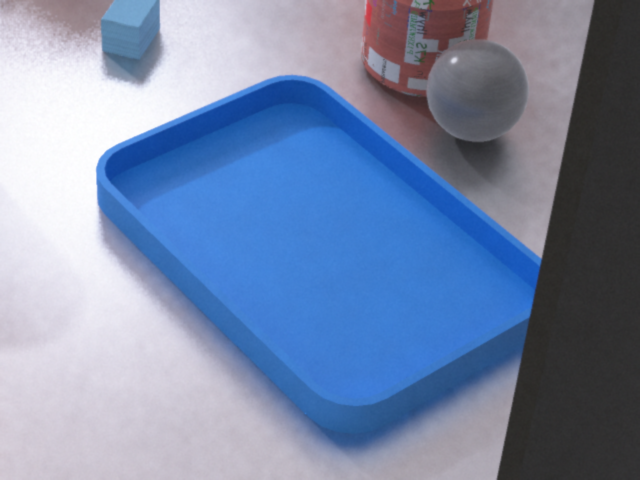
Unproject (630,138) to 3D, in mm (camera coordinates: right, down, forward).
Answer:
(91, -30, 495)

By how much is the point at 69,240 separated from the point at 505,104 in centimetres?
28.9

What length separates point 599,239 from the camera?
515mm

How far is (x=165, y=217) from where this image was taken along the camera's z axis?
41.06 inches

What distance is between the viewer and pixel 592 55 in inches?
17.71

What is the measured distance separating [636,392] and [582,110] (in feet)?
0.723

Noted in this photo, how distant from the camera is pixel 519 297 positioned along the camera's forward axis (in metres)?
1.010

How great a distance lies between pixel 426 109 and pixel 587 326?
60.5 cm

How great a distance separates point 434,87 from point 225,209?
159 mm

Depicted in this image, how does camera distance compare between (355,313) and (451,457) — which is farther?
(355,313)

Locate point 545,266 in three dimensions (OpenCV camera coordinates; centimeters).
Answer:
(6.7, 0.8, 50.3)

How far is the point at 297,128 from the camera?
3.657ft

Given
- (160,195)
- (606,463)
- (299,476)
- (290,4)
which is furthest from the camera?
(290,4)

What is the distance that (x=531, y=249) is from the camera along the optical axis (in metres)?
1.046

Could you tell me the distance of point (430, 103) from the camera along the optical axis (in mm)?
1100

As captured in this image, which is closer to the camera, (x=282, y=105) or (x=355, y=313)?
(x=355, y=313)

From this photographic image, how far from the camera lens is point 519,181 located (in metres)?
1.093
